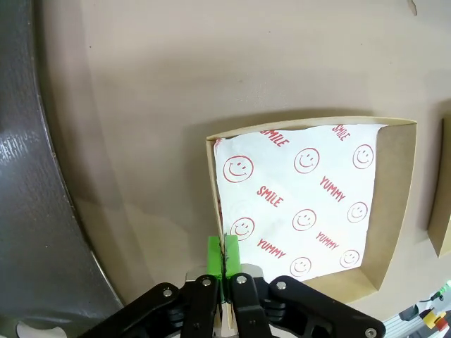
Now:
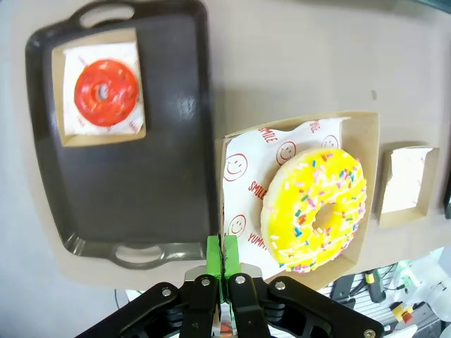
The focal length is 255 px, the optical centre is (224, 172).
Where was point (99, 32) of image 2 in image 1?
out of view
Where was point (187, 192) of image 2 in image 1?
[60, 253]
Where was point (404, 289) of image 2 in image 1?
[439, 297]
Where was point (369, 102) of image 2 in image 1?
[409, 20]
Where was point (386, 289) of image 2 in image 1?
[419, 302]
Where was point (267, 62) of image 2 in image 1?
out of view
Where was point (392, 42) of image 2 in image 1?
out of view
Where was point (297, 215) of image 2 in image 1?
moved
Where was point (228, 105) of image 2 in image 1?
[91, 53]
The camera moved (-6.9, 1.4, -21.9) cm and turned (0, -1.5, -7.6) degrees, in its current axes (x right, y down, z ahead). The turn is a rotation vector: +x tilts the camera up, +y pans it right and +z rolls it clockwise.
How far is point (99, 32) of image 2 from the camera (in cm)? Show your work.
In image 1: out of view, so can't triangulate
Estimated depth: about 29.7 cm
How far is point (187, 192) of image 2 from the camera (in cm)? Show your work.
In image 1: (60, 253)
Lens distortion: too large to triangulate
Estimated depth: about 38.0 cm
